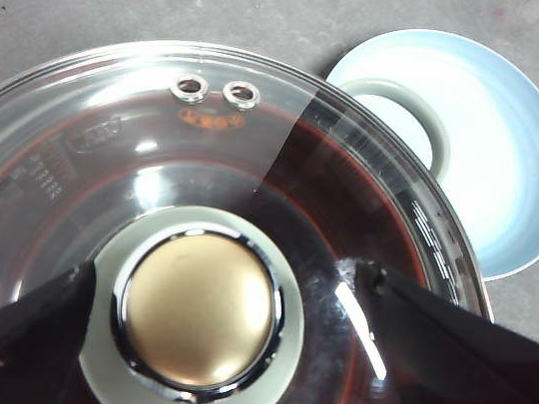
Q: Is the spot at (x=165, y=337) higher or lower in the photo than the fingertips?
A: In the photo, the spot at (x=165, y=337) appears lower than the fingertips.
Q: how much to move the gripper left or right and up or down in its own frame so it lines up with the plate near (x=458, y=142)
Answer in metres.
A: Go 0.185 metres right and 0.026 metres down.
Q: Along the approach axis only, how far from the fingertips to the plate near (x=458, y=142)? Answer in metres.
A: Approximately 0.238 metres.
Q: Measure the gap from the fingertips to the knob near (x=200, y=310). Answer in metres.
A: Looks like 0.019 metres.
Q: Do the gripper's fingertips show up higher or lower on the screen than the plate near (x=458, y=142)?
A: In the image, the gripper's fingertips appear lower than the plate near (x=458, y=142).
